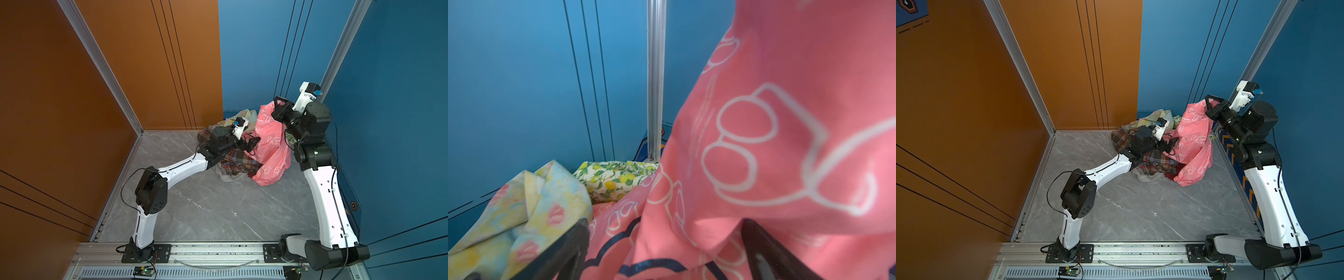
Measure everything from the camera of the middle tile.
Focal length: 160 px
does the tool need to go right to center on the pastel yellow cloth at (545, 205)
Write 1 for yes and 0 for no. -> 0
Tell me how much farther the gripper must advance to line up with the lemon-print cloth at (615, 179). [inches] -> 8.8 inches
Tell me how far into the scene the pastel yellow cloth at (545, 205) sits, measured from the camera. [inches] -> 11.5 inches
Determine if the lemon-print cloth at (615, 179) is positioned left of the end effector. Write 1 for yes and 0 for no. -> 1
